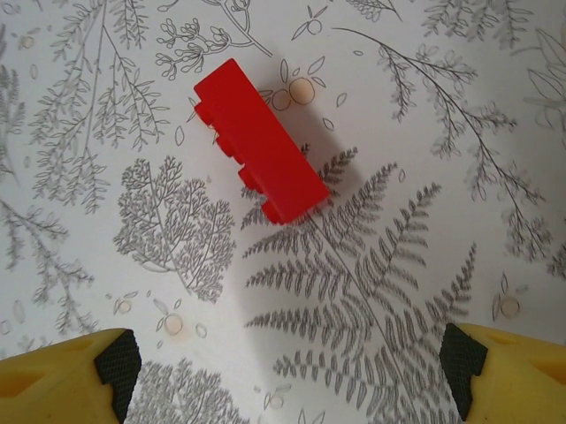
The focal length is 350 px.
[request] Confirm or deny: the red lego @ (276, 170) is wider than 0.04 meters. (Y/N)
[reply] N
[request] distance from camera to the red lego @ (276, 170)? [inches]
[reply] 4.8
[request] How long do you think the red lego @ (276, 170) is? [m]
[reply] 0.062
